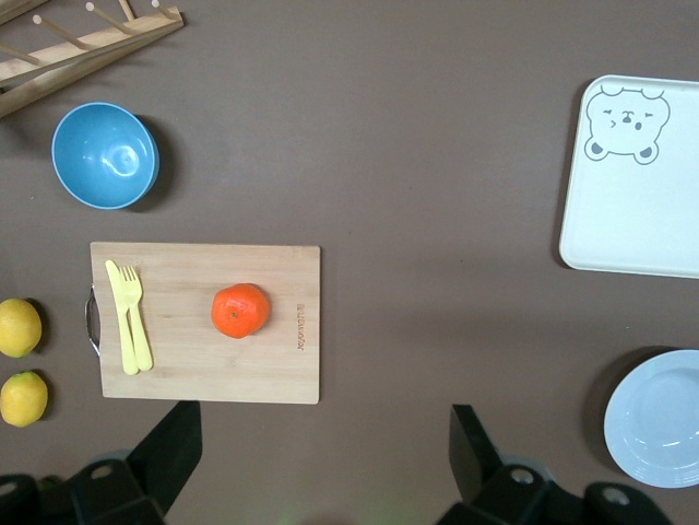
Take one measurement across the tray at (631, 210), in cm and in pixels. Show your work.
True size ≈ 27.1 cm
Opposite edges: (628, 273), (642, 77)
Apparent size = √((642 - 628)² + (273 - 77)²) = 196 px
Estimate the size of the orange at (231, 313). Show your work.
True size ≈ 7.8 cm
Opposite edges: (213, 323), (265, 297)
Apparent size = √((265 - 213)² + (323 - 297)²) = 58 px
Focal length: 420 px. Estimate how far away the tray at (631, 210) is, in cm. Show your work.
Depth = focal length · true size / apparent size = 420 · 27.1 / 196 = 58.1 cm
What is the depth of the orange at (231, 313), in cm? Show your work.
Depth = focal length · true size / apparent size = 420 · 7.8 / 58 = 56.5 cm
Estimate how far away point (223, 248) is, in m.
0.604
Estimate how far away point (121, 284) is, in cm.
60.6
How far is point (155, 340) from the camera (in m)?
0.627
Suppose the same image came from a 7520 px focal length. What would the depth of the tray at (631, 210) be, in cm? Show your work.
Depth = focal length · true size / apparent size = 7520 · 27.1 / 196 = 1039.8 cm
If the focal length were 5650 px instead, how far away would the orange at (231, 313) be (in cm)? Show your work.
Depth = focal length · true size / apparent size = 5650 · 7.8 / 58 = 759.8 cm
